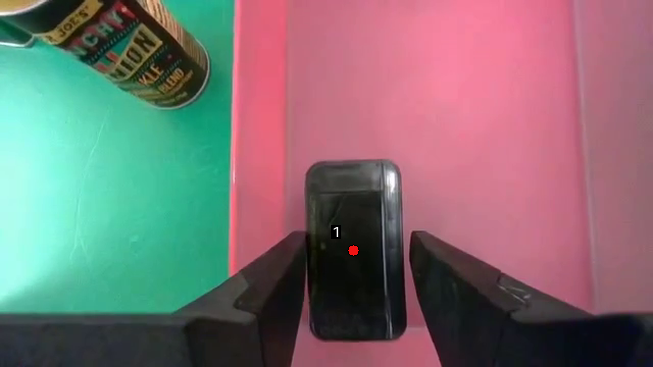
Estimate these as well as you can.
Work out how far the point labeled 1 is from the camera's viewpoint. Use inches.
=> 4.0in, roughly.
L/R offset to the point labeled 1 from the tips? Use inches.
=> It comes to 0.1in left.
